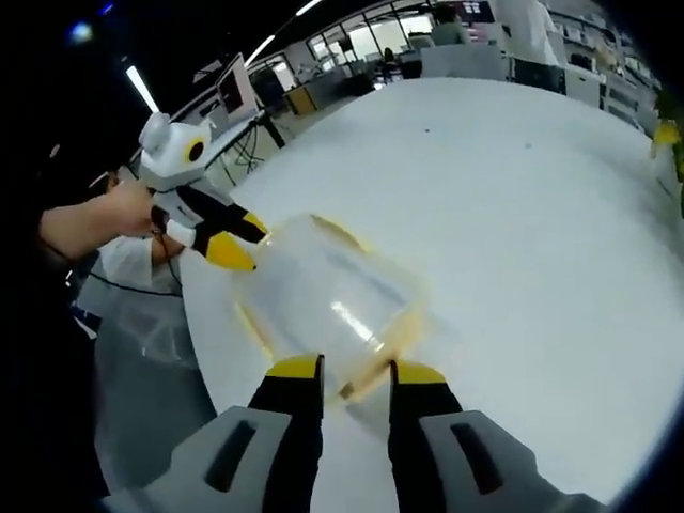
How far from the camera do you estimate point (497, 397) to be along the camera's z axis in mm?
124

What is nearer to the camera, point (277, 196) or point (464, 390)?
point (464, 390)

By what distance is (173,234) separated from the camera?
0.16m

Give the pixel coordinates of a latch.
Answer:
[369,374]

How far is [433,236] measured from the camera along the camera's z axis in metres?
0.24

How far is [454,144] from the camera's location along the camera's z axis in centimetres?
33.0

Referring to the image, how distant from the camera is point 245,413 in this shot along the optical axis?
0.180 feet

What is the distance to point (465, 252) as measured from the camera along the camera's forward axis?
212 mm

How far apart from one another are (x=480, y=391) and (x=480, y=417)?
0.11 m

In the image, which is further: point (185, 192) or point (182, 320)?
point (182, 320)

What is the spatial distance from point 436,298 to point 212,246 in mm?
209

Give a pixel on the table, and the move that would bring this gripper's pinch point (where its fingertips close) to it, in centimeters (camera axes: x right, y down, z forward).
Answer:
[513,215], offset (17.9, -10.7, 8.2)

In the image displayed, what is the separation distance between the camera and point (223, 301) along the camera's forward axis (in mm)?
319

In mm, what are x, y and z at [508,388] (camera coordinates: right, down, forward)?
(124, 101, 124)

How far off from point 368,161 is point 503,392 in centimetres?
40.2

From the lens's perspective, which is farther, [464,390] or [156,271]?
[156,271]

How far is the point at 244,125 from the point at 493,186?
73.1 centimetres

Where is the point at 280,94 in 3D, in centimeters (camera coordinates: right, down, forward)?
(-166.0, -398.2, 420.2)

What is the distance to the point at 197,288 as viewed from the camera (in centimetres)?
38.4
